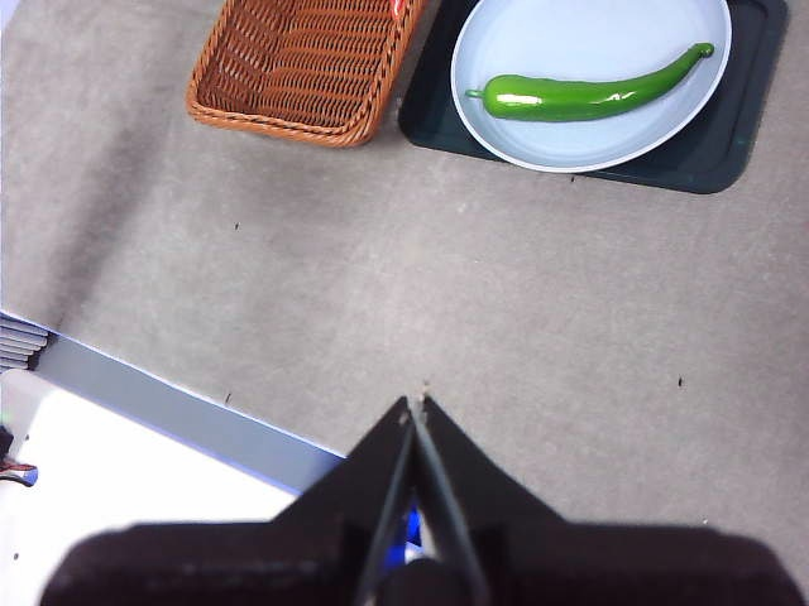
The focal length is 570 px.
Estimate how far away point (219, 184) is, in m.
0.549
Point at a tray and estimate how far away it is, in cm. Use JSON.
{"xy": [746, 102], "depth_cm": 39.9}
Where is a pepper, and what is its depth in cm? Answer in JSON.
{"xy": [588, 96], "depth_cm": 40.9}
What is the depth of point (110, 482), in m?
0.497
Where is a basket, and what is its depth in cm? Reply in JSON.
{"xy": [305, 65], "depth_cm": 53.7}
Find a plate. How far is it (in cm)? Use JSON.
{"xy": [531, 43], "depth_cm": 46.1}
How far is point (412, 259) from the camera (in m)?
0.459
